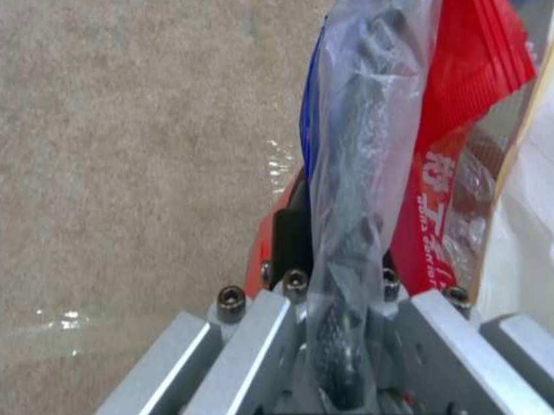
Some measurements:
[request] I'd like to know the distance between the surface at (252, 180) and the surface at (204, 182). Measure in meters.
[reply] 0.071 meters.
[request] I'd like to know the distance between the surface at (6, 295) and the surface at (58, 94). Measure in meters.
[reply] 0.225 meters.
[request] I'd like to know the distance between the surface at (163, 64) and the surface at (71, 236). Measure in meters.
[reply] 0.253 meters.
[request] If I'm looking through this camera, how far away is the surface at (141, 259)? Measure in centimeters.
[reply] 42.0 centimeters.
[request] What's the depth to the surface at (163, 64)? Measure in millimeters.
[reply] 543 millimeters.
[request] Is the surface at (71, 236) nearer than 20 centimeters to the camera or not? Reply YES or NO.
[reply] NO.
